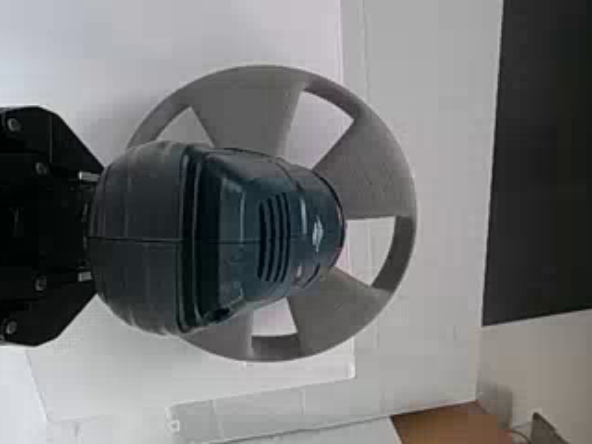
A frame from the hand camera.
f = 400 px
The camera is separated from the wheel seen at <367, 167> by 14.0 inches.
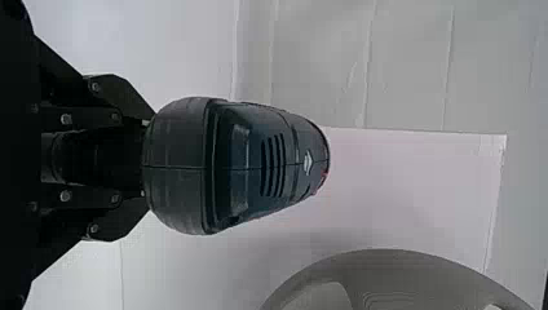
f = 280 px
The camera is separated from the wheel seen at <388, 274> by 8.6 inches.
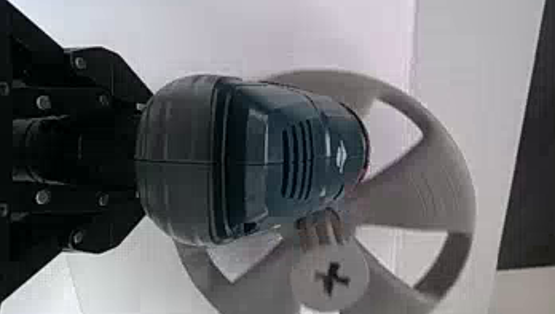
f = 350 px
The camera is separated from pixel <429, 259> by 43.0 inches.
